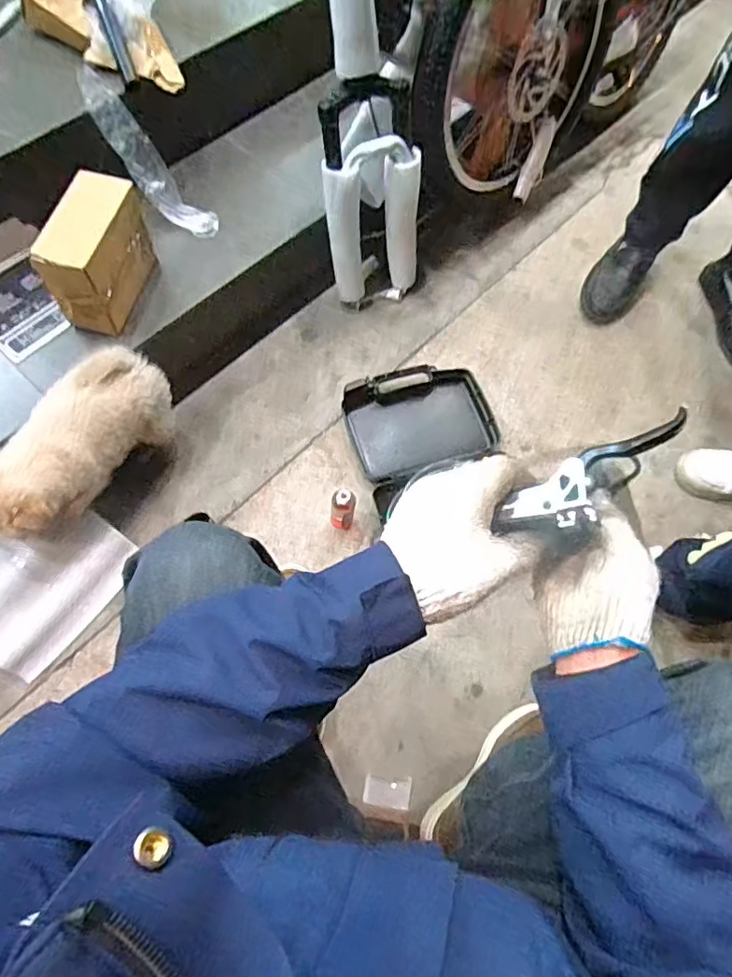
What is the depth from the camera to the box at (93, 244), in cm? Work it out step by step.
Edges: (132, 184), (65, 315)
True size across the view ≈ 22.7 cm
Size in the image = √((132 − 65)² + (315 − 184)²) = 147 px
Focal length ≈ 560 px
Depth = focal length × true size / size in the image = 560 × 22.7 / 147 = 86.5 cm
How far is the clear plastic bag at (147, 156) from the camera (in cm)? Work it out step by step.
Edges: (83, 64), (207, 238)
True size across the view ≈ 35.8 cm
Size in the image = √((207 − 83)² + (238 − 64)²) = 214 px
Depth = focal length × true size / size in the image = 560 × 35.8 / 214 = 93.7 cm
